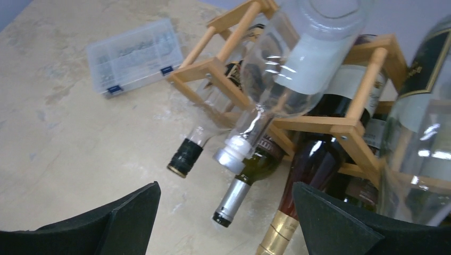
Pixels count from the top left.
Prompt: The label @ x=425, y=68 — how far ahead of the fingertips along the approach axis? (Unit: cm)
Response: 11.5

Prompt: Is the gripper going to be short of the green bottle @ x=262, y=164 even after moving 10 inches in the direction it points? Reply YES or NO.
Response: NO

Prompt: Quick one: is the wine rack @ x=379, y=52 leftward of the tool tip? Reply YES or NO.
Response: NO

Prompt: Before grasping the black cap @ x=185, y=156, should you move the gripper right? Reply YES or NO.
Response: NO

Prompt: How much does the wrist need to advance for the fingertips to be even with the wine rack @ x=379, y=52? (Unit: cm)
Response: 14.7

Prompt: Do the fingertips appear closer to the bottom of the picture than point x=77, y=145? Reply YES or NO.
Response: YES

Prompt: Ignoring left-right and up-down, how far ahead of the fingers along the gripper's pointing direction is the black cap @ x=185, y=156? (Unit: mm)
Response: 110

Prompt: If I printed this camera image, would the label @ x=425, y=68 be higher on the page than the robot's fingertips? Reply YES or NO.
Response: YES

